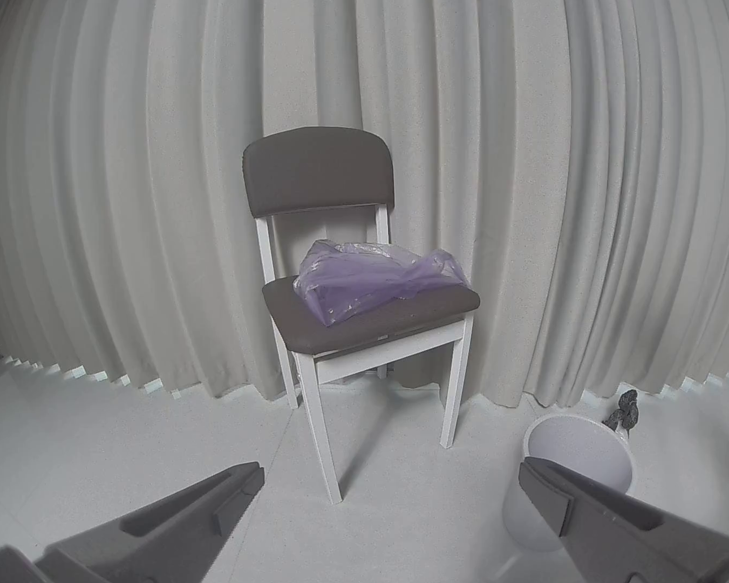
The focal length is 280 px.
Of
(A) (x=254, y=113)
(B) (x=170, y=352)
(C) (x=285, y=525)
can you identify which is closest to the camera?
(C) (x=285, y=525)

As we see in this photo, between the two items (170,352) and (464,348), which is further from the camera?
(170,352)

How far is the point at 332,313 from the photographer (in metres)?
0.420

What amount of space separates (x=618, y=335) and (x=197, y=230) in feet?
4.472

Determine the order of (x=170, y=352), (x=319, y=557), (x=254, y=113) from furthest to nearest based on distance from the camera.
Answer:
(x=170, y=352)
(x=254, y=113)
(x=319, y=557)

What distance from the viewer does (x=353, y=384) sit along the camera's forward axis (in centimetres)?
94.8

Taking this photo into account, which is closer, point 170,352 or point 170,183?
point 170,183

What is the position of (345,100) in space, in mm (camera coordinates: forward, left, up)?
(705, 60, 529)

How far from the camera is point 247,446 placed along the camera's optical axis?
0.688 m

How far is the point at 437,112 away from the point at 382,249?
39.0 centimetres

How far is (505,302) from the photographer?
0.746 metres

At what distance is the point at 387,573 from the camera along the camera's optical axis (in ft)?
1.205

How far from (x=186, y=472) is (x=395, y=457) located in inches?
22.74

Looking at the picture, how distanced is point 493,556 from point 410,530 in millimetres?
182

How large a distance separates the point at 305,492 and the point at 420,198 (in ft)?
2.564

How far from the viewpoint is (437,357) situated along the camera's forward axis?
0.877 metres

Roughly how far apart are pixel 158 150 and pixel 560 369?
1.334m

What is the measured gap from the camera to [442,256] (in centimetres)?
57.8

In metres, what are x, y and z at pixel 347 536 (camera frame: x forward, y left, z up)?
(0.449, 0.044, -0.504)

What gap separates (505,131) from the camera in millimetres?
581

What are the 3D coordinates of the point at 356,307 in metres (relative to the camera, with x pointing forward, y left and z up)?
(0.441, 0.012, -0.025)

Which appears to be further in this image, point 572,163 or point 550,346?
point 550,346

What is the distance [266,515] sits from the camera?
1.622 ft
